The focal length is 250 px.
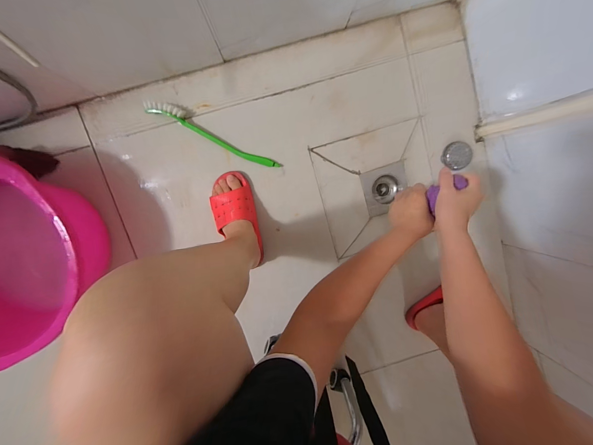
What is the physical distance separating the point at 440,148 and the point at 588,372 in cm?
62.2

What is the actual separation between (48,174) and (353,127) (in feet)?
2.46

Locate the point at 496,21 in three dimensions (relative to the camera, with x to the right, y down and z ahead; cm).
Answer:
(45.3, -45.6, 57.4)

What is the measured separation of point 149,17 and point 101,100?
0.25 meters

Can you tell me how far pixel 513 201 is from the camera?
66.0cm

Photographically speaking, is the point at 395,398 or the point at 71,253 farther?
the point at 395,398

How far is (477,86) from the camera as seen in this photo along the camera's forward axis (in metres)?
0.68

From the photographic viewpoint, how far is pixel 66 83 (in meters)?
0.53

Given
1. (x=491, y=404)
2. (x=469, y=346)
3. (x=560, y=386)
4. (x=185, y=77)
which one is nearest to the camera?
(x=491, y=404)

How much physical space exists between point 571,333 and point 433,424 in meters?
0.43

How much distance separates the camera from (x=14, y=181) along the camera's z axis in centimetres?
44.0

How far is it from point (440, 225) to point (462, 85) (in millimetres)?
480

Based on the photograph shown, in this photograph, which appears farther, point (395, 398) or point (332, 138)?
point (395, 398)

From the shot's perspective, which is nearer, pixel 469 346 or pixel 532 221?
pixel 469 346

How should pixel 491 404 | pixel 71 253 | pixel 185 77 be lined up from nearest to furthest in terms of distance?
pixel 491 404 → pixel 71 253 → pixel 185 77

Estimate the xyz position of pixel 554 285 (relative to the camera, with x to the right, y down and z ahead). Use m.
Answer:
(0.613, 0.149, 0.604)

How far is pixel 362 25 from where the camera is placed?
63.1cm

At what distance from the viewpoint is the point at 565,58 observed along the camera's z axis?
0.51 m

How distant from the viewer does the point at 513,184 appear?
649mm

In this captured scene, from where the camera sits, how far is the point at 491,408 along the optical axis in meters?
0.29

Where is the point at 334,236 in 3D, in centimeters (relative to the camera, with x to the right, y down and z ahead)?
(10.4, 3.6, 69.2)

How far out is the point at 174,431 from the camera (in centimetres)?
18.1

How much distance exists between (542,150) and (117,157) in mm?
997
